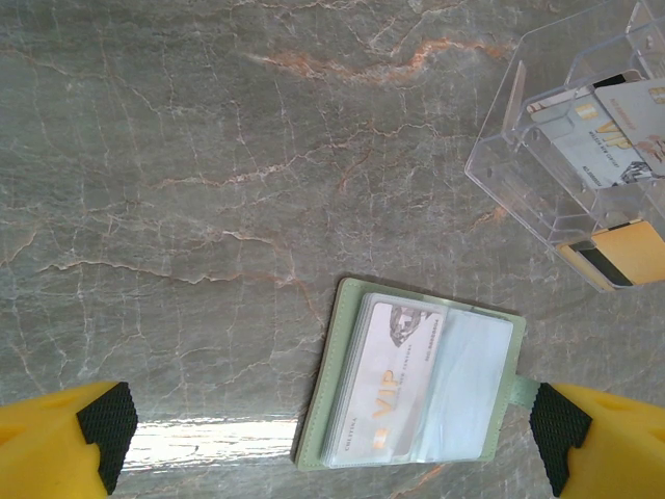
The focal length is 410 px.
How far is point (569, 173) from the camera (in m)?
0.26
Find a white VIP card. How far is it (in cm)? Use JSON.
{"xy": [377, 423], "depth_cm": 22.6}
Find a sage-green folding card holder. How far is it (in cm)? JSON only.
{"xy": [351, 290], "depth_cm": 21.6}
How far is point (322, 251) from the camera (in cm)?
20.9
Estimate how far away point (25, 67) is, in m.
0.14
